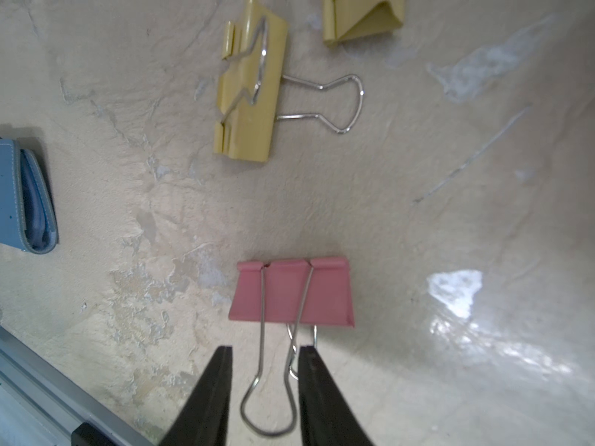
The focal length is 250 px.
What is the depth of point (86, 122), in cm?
15.3
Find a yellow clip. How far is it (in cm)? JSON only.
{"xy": [354, 19], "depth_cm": 8.1}
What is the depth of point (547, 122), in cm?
7.4
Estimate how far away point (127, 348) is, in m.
0.179
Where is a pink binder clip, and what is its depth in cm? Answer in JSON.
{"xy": [296, 290], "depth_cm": 10.4}
